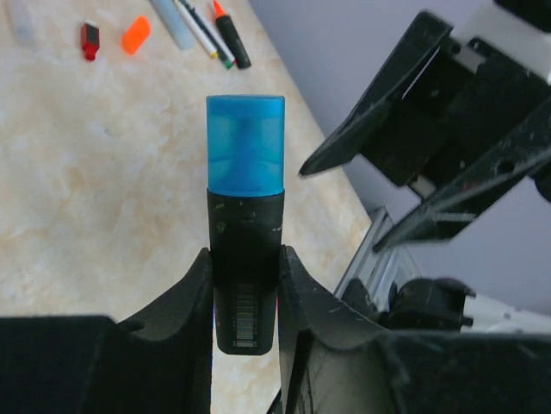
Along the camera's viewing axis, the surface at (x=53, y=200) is 27 centimeters out.
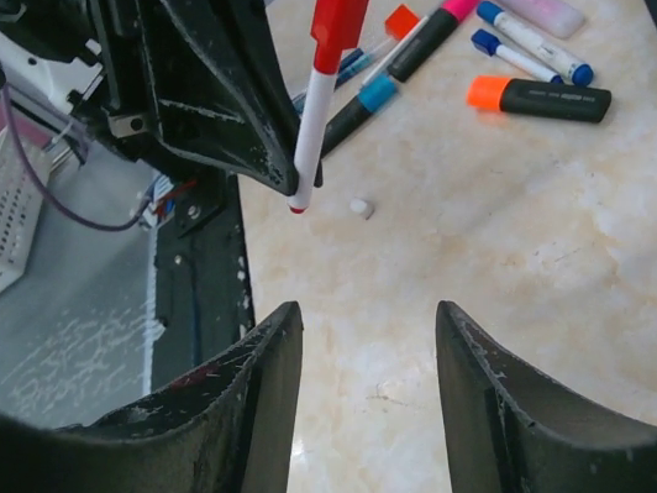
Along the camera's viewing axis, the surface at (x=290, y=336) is 13 centimeters out.
